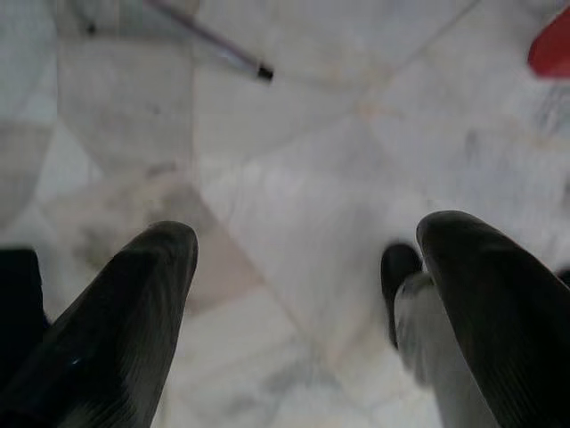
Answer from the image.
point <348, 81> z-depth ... 63 cm.
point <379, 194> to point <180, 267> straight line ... 57 cm.
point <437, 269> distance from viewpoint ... 9 cm.
